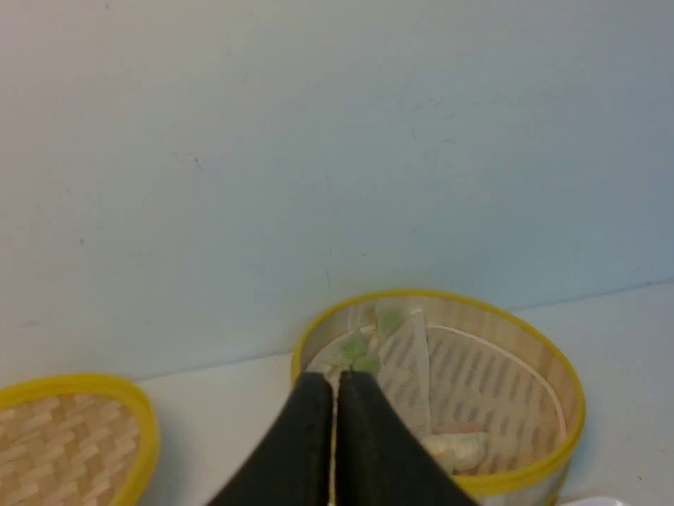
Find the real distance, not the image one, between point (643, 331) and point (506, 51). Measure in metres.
Roughly 0.405 metres.
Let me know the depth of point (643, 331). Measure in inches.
Estimated at 30.9 inches.
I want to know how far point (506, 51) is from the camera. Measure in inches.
Its depth is about 23.3 inches.
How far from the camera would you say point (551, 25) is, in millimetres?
594 millimetres or so.
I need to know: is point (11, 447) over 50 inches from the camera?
No.
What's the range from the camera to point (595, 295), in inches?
It's 33.2 inches away.
